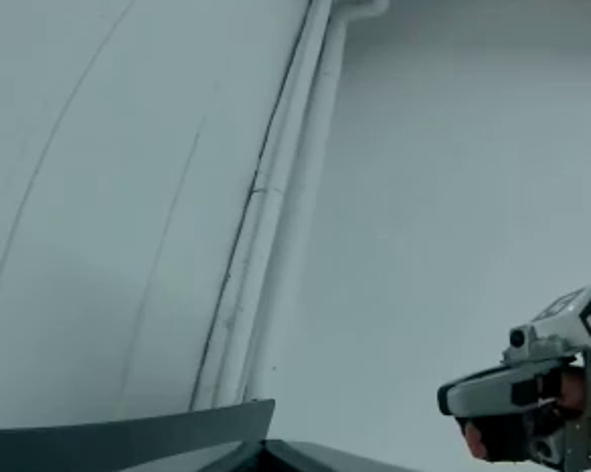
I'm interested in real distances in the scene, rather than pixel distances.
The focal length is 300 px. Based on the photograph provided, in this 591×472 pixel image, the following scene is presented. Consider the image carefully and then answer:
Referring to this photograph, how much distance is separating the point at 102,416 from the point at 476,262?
4.015 ft

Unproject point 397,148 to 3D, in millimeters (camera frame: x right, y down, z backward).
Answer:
(436, -379, -1309)

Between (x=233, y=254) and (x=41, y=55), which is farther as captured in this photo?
(x=233, y=254)

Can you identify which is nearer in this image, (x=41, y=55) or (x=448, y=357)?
(x=41, y=55)

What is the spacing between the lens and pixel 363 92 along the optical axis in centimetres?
148.0

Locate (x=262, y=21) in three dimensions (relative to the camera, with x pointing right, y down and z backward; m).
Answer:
(-0.088, -0.674, -0.887)

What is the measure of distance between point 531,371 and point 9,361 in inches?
23.75

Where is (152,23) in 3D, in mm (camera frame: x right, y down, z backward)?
(-262, -428, -520)

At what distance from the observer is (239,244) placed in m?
0.819

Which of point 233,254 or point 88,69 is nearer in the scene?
point 88,69

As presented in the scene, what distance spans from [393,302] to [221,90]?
860 millimetres

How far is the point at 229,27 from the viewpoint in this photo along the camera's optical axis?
2.439 ft

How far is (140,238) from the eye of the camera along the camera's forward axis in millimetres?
535

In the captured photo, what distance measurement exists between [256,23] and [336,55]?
2.004 feet

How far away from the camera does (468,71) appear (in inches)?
55.42

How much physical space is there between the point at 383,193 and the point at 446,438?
3.066 ft

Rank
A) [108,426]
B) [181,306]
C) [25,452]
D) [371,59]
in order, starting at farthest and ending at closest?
[371,59]
[181,306]
[108,426]
[25,452]

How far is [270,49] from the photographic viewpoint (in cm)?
94.7

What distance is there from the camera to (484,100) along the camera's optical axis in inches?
52.13

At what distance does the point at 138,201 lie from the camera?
1.735ft

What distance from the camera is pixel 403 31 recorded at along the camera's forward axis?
1.614 m

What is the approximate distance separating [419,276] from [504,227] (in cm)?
39.6

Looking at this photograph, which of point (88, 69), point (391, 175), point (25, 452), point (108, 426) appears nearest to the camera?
point (25, 452)
